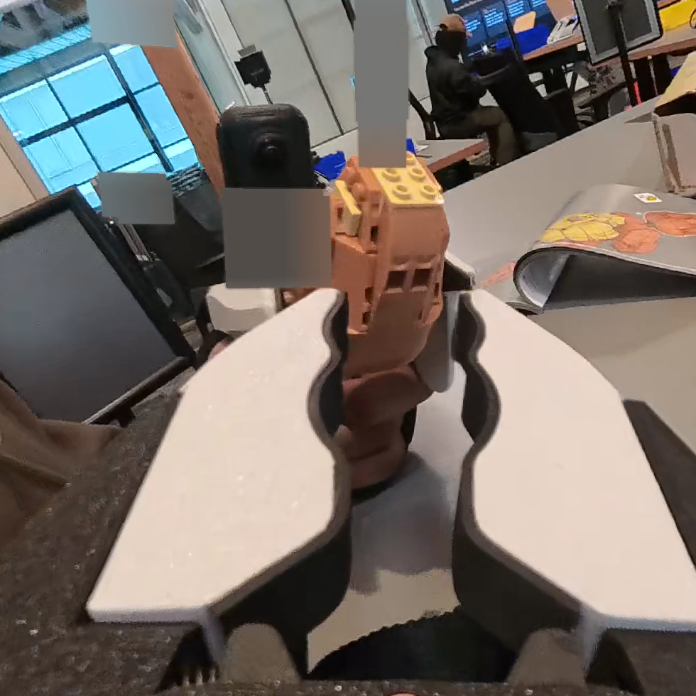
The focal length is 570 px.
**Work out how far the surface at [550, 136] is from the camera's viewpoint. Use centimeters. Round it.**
Estimated at 234 cm.

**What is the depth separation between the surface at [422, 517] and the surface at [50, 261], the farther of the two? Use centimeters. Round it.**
My estimate is 59 cm.

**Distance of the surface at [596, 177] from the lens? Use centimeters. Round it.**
Looks like 62 cm.

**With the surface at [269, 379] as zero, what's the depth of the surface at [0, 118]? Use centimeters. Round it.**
Something like 383 cm.

